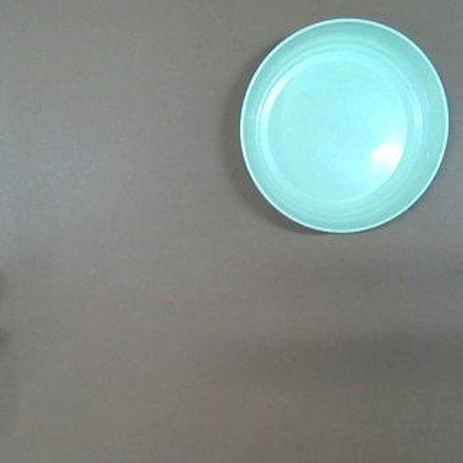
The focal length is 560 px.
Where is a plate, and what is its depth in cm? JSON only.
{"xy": [345, 117], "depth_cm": 54.9}
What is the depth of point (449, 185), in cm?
56.1
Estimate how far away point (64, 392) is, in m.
0.596
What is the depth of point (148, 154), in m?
0.562
